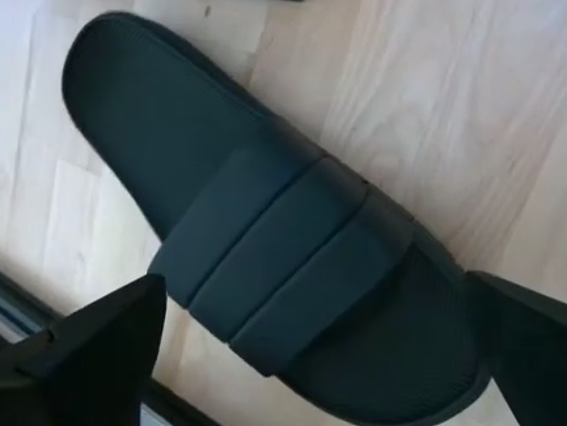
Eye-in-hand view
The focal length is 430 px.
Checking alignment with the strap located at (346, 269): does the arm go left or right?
Right.
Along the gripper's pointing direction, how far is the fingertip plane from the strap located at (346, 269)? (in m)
0.057 m.
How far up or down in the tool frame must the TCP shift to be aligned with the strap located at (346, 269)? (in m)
0.025 m down.
